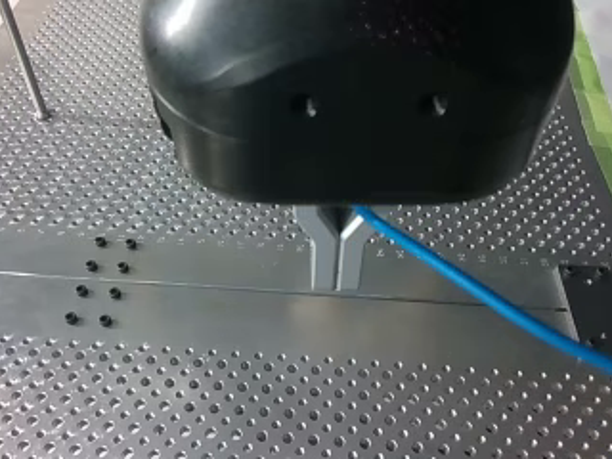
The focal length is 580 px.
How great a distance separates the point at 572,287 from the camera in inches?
21.69

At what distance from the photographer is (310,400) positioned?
1.535ft

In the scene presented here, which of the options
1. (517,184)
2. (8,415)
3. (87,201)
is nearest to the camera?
(8,415)

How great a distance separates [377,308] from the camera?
1.746 ft

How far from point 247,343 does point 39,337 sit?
7.09 inches

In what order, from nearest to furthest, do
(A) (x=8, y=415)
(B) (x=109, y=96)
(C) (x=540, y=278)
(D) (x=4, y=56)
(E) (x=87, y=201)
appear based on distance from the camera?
(A) (x=8, y=415)
(C) (x=540, y=278)
(E) (x=87, y=201)
(B) (x=109, y=96)
(D) (x=4, y=56)

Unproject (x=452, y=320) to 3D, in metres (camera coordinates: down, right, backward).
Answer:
(0.082, 0.132, -0.527)

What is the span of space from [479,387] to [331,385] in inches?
4.81

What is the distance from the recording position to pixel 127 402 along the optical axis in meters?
0.460

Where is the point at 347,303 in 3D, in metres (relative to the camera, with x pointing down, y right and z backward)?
(0.068, 0.038, -0.535)

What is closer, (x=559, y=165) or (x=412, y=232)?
(x=412, y=232)

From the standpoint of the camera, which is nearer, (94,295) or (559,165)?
(94,295)

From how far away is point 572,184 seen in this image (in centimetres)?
65.3

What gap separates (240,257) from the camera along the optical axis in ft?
1.859

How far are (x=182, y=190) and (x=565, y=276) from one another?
0.396 m

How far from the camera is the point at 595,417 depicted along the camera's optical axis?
18.44 inches

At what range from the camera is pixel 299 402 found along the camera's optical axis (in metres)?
0.468

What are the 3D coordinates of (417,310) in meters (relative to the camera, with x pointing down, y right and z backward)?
(0.074, 0.102, -0.532)

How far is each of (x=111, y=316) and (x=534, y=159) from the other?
0.491 metres

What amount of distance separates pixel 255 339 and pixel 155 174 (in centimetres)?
24.0

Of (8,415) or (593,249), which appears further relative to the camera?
(593,249)

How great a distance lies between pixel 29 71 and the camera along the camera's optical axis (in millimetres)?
656

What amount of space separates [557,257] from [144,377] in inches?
16.06
